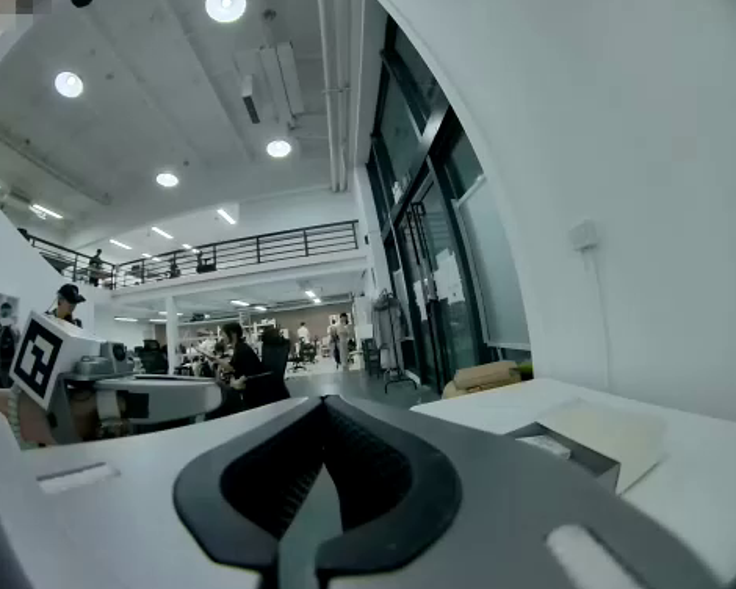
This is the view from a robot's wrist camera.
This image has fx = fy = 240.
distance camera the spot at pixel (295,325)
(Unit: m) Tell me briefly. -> Roughly 5.05 m.
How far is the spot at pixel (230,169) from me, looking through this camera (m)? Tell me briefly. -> About 4.51 m from the camera.
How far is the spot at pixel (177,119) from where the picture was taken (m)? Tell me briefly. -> Close to 2.88 m.
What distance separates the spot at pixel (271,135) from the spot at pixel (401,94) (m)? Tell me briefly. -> Straight line: 3.21 m.
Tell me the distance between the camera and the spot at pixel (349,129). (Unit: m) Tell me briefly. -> Maybe 3.98 m.
